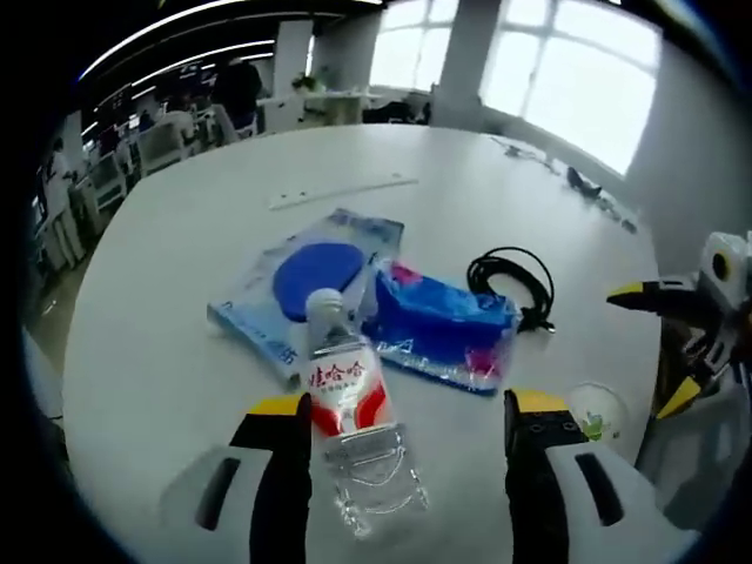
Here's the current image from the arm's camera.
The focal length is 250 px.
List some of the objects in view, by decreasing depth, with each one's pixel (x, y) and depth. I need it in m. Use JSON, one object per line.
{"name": "white chair", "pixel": [252, 129], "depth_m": 1.682}
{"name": "white chair", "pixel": [229, 135], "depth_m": 1.203}
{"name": "white plastic strip", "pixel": [286, 199], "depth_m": 0.356}
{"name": "coiled black cable", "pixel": [484, 267], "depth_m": 0.293}
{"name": "blue round disc", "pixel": [314, 267], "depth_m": 0.243}
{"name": "light blue plastic package", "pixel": [432, 329], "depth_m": 0.207}
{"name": "light blue plastic package", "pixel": [250, 310], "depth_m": 0.193}
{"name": "clear plastic water bottle", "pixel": [368, 460], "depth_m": 0.106}

